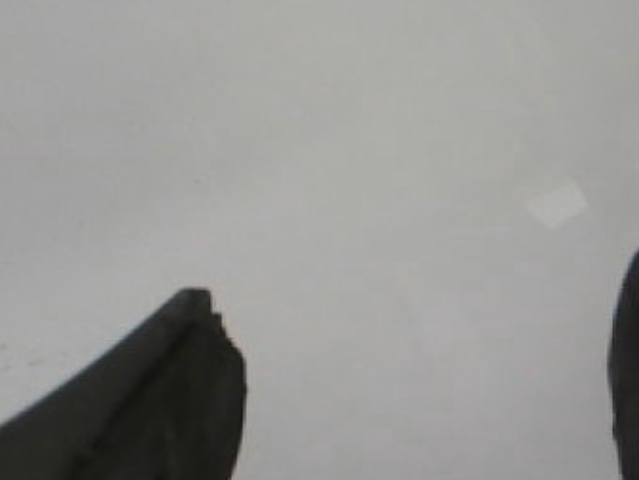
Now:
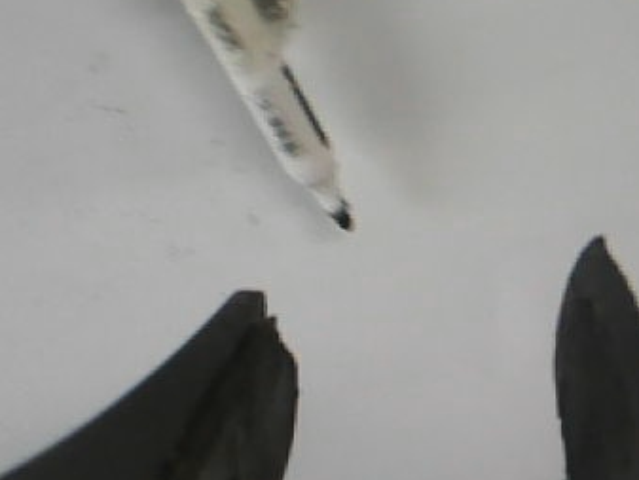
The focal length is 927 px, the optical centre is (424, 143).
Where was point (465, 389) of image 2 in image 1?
[346, 462]
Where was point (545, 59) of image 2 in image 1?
[293, 157]
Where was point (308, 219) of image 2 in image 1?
hidden
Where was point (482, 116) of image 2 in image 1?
[257, 226]
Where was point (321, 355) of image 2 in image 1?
out of view
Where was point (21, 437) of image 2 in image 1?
out of view
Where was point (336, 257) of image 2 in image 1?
hidden
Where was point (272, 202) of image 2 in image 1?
hidden
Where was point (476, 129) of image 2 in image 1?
[257, 240]
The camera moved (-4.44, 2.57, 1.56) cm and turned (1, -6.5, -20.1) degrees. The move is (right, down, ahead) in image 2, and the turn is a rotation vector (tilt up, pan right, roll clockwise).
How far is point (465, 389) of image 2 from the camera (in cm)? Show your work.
Match in image 1: (346, 462)
Lens distortion: small
With the camera's turn undone = (346, 462) rotated by (-1, 6.5, 20.1) degrees = (342, 449)
Parallax in x = 342 - 465 = -123 px
Pixels from centre = 342 - 424 = -82 px
Depth = (focal length * move right - pixels from centre * move ahead) / parallax = (927 * (-4.44) - (-82) * 1.56) / (-123) = (-4115.88 - (-127.92)) / (-123) = -3987.96 / (-123) = 32.4 cm
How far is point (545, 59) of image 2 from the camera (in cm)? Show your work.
Match in image 1: (293, 157)
Lens distortion: small
With the camera's turn undone = (293, 157) rotated by (-1, 6.5, 20.1) degrees = (397, 145)
Parallax in x = 397 - 545 = -148 px
Pixels from centre = 397 - 424 = -27 px
Depth = (focal length * move right - pixels from centre * move ahead) / parallax = (927 * (-4.44) - (-27) * 1.56) / (-148) = (-4115.88 - (-42.12)) / (-148) = -4073.76 / (-148) = 27.5 cm
